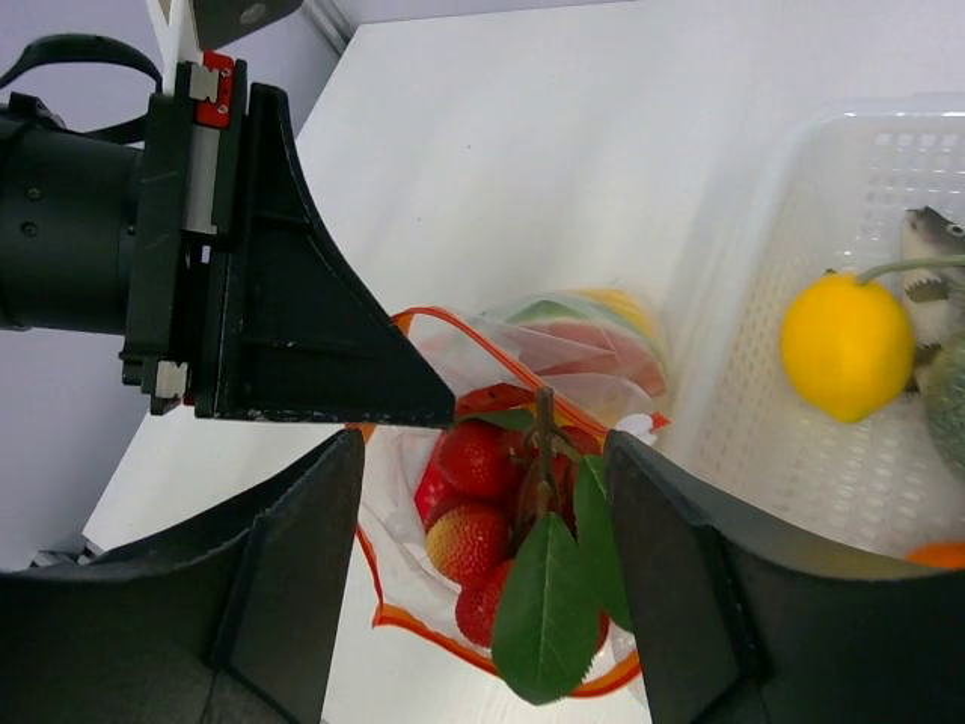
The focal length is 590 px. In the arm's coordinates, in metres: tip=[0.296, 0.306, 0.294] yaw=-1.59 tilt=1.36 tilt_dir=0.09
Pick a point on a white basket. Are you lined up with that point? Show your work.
White basket: pixel (869, 486)
Going straight down, the gripper lands at: (580, 512)
Offset right in the picture: about 0.120 m
Offset up in the picture: about 0.041 m
Picture right, in the arm's axes = (cos(yaw), sin(yaw)) = (cos(-1.59), sin(-1.59)) = (-0.019, -1.000)
Picture up, in the arm's axes = (-sin(yaw), cos(yaw)) = (1.000, -0.019)
Move = offset right * picture right + offset up * picture up = 0.120 * (-0.019, -1.000) + 0.041 * (1.000, -0.019) = (0.039, -0.121) m
Target = tip + move = (0.296, 0.306) + (0.039, -0.121) = (0.335, 0.185) m
Distance to move = sqrt(0.039^2 + (-0.121)^2) = 0.127 m
Lined up (within 0.02 m)? 0.127 >= 0.02, so no
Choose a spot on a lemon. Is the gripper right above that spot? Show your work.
Lemon: pixel (846, 332)
Going straight down, the gripper lands at: (580, 512)
Offset right in the picture: about 0.120 m
Offset up in the picture: about 0.106 m
Picture right, in the arm's axes = (cos(yaw), sin(yaw)) = (cos(-1.59), sin(-1.59)) = (-0.019, -1.000)
Picture up, in the arm's axes = (-sin(yaw), cos(yaw)) = (1.000, -0.019)
Move = offset right * picture right + offset up * picture up = 0.120 * (-0.019, -1.000) + 0.106 * (1.000, -0.019) = (0.104, -0.122) m
Target = tip + move = (0.296, 0.306) + (0.104, -0.122) = (0.400, 0.184) m
Distance to move = sqrt(0.104^2 + (-0.122)^2) = 0.160 m
Lined up (within 0.02 m)? 0.160 >= 0.02, so no
